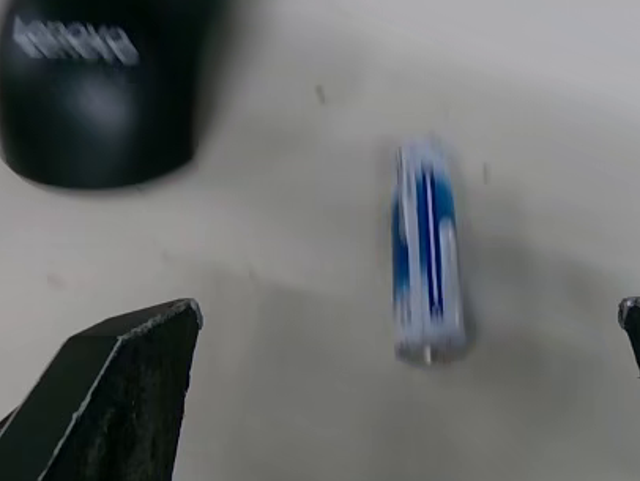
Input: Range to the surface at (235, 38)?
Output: 17.1 cm
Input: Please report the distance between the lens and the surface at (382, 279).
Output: 13.0 cm
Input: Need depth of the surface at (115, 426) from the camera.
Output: 6.8 cm
